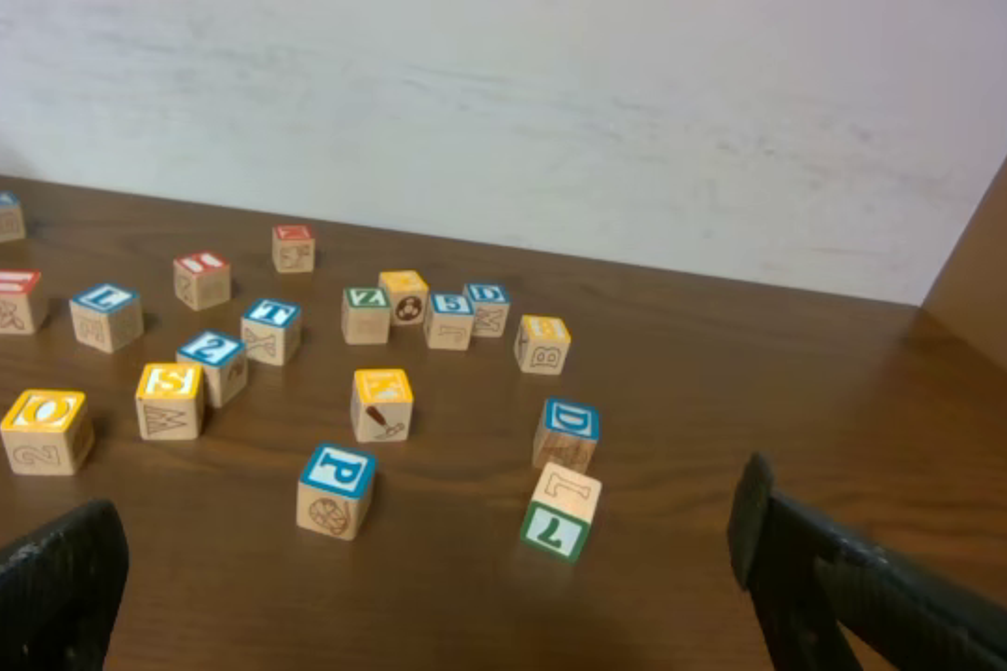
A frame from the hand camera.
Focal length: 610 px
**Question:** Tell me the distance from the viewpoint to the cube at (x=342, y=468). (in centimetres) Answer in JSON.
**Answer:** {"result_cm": 28.7}

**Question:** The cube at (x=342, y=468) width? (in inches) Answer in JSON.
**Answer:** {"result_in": 1.3}

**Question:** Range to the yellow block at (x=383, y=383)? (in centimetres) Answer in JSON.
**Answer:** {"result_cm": 34.4}

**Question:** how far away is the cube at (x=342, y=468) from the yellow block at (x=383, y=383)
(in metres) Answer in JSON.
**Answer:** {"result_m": 0.069}

